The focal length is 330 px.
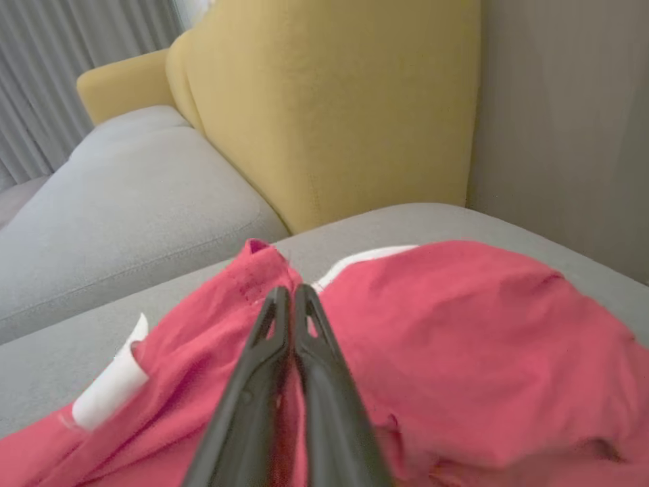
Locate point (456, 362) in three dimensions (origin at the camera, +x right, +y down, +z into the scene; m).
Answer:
(0.063, 0.057, 0.162)

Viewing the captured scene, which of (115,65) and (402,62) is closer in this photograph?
(402,62)

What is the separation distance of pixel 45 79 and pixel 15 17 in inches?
18.22

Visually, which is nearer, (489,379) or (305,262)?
(489,379)

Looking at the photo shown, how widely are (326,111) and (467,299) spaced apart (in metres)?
0.325

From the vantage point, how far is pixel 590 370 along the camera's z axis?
15.7cm

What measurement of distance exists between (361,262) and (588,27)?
40.3cm

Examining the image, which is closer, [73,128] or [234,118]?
[234,118]

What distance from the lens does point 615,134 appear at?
0.412 meters

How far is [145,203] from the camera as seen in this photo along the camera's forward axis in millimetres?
570

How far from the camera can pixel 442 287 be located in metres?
0.192

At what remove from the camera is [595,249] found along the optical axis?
0.482m

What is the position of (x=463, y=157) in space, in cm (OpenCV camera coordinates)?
(21.8, -13.4, 56.4)

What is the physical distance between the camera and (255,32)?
444 millimetres

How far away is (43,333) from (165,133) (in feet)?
3.469

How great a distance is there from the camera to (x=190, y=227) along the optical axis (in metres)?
0.494

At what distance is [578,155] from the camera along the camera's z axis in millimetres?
455
